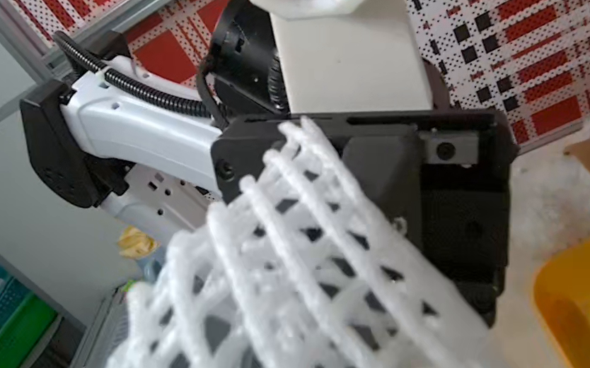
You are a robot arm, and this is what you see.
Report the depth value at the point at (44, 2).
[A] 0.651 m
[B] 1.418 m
[A] 0.651 m

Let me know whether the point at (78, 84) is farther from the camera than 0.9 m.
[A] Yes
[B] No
[B] No

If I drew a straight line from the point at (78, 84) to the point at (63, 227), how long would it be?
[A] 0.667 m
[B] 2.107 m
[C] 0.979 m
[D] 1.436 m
[A] 0.667 m

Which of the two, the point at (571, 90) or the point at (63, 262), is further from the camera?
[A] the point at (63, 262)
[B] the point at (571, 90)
[A] the point at (63, 262)

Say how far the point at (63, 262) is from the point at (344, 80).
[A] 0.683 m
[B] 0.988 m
[B] 0.988 m

